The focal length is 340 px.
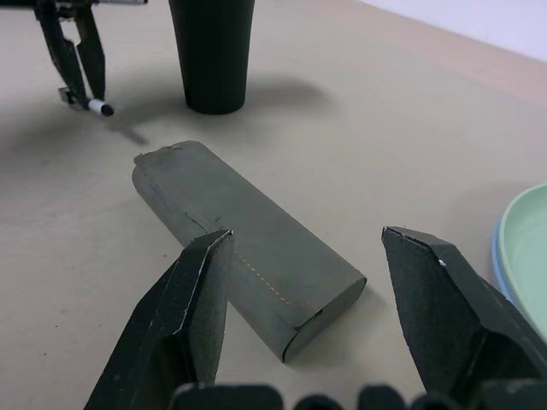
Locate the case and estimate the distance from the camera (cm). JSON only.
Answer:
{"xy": [249, 248], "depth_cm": 16.3}

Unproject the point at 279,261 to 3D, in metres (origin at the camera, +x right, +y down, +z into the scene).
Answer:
(0.005, 0.026, 0.157)

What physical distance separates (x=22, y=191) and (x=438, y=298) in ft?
0.82

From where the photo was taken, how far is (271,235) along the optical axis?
17.1cm

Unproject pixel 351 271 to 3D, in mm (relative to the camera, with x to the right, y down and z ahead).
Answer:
(38, 31, 157)

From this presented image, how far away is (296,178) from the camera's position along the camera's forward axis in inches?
9.89

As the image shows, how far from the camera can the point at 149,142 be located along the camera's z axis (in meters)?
0.27

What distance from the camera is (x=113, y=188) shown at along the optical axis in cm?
23.2

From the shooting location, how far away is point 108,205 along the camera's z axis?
221 mm

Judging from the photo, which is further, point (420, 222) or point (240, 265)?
point (420, 222)

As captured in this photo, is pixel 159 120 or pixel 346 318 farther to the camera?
pixel 159 120

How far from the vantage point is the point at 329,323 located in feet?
0.53

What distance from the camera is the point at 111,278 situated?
182mm

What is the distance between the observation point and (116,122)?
28.8 centimetres

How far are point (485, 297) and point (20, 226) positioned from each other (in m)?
0.23

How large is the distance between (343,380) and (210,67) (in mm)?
241

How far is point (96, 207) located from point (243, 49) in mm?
169

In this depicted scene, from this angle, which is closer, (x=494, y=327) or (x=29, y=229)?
(x=494, y=327)
